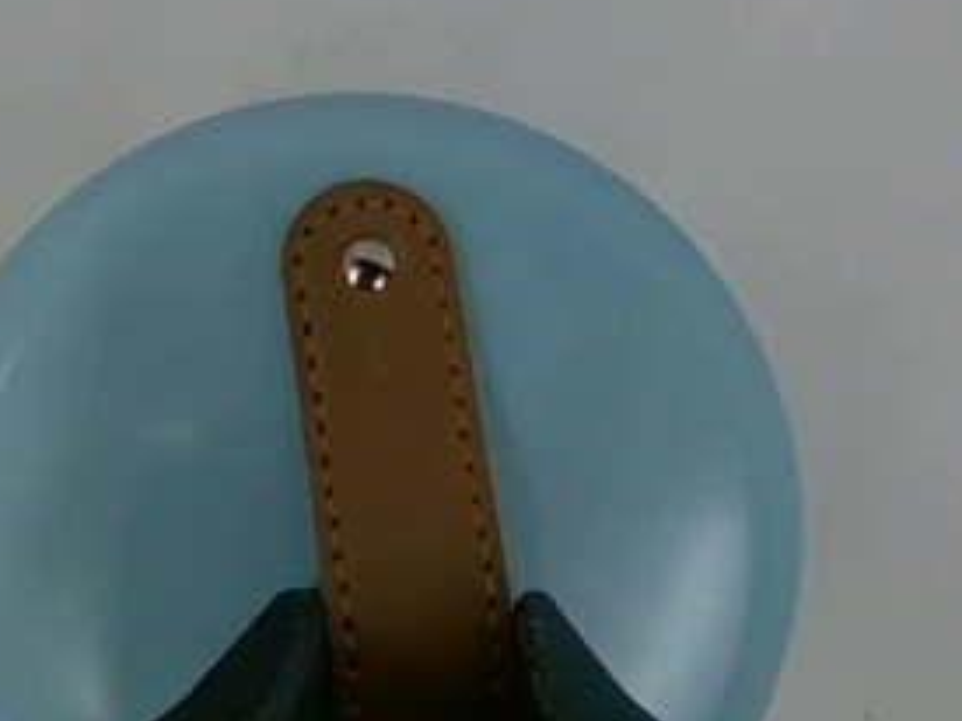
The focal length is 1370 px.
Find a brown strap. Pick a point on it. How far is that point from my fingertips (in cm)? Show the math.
Where the fingertips would meet: pixel (415, 626), depth ≈ 14.9 cm
Brown strap: pixel (383, 362), depth ≈ 14.8 cm
Ahead = object depth − fingertip depth = 14.8 − 14.9 = -0.1 cm
Right of the fingertips ≈ -0.3 cm
Down from the fingertips ≈ -2.9 cm
Total distance = √(ahead² + right² + down²) = √((-0.1)² + (-0.3)² + (-2.9)²) = 2.9 cm
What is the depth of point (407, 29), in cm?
34.4
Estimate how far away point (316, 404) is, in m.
0.147
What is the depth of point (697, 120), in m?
0.353
